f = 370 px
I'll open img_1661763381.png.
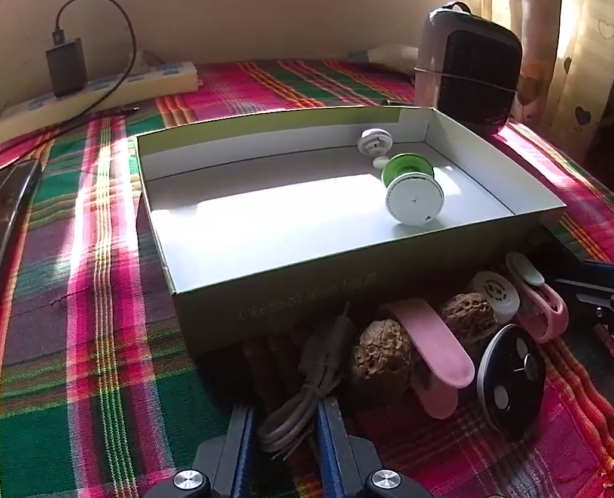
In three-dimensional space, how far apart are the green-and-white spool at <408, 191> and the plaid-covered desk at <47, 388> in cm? 20.5 centimetres
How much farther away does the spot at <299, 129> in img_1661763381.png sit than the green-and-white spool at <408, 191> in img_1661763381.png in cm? 5.7 centimetres
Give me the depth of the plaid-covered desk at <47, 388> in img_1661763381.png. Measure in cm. 11.6 centimetres
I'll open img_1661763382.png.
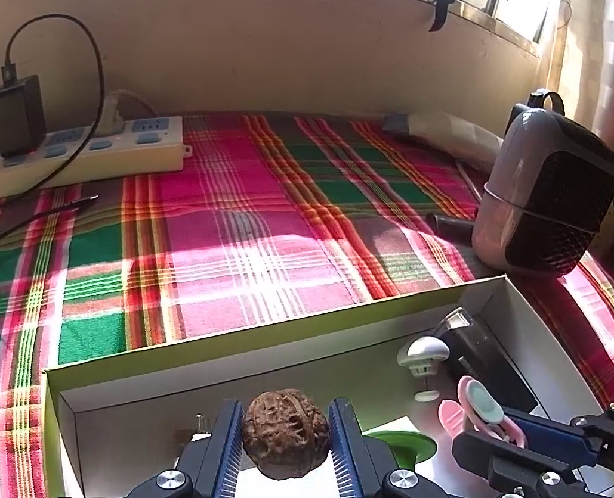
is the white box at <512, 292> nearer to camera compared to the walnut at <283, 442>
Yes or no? no
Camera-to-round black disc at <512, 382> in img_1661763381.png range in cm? 12.1 centimetres
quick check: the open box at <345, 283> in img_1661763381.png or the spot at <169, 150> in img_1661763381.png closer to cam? the open box at <345, 283> in img_1661763381.png
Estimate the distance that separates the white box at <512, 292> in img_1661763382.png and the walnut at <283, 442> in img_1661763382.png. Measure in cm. 16.9 centimetres
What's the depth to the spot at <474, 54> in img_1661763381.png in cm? 30.4 centimetres
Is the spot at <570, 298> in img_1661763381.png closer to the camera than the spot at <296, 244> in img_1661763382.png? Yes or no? yes
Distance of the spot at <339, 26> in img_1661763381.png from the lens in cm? 54.1 centimetres
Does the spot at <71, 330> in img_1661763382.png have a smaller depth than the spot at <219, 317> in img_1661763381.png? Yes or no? no
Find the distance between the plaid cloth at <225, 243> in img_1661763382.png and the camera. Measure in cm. 22.8 centimetres
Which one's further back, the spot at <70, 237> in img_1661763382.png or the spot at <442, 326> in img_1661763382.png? the spot at <70, 237> in img_1661763382.png
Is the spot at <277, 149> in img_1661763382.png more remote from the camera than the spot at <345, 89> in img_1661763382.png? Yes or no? no
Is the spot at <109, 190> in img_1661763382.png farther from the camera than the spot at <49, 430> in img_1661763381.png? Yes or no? yes
